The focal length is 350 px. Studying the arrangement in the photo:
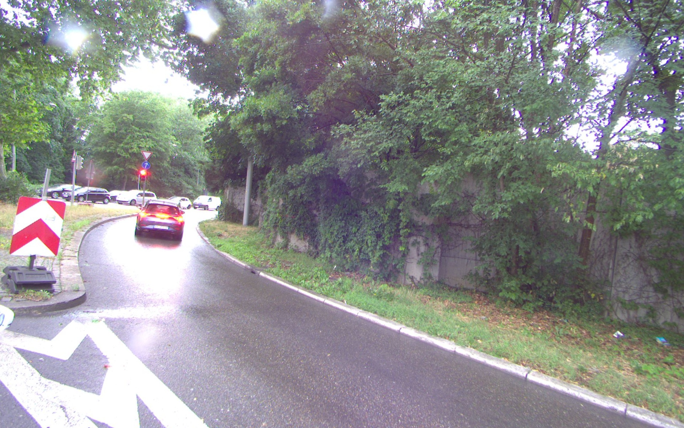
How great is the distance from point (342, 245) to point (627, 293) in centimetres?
660

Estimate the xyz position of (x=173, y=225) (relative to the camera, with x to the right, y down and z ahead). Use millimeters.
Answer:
(-6667, 69, 13757)

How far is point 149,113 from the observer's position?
53999 millimetres

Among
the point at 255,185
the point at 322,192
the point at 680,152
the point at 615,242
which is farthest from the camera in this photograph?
the point at 255,185

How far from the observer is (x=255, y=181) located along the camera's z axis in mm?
25484

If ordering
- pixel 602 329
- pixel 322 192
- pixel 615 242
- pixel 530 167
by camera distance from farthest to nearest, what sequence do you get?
1. pixel 322 192
2. pixel 615 242
3. pixel 602 329
4. pixel 530 167

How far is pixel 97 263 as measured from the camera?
7.69 m

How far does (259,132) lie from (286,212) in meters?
4.47

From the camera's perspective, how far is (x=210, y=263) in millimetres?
10389

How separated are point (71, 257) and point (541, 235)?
9.91m

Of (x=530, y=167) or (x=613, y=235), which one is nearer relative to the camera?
(x=530, y=167)

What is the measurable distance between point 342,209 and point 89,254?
6.38 metres

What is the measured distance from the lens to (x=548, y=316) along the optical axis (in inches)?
285

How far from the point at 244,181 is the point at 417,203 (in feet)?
66.4

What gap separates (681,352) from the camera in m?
5.58

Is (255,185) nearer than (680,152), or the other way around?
(680,152)

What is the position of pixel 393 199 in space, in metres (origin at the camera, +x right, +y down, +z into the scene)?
(1.22, -0.55, 8.52)

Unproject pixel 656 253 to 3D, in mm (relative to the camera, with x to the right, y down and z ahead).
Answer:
(6333, 575, 7113)

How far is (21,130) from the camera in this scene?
18.9 metres

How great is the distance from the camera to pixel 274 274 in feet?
31.2

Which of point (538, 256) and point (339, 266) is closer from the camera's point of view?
point (538, 256)

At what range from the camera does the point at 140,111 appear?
55611 millimetres

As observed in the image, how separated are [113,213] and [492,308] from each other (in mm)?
22343
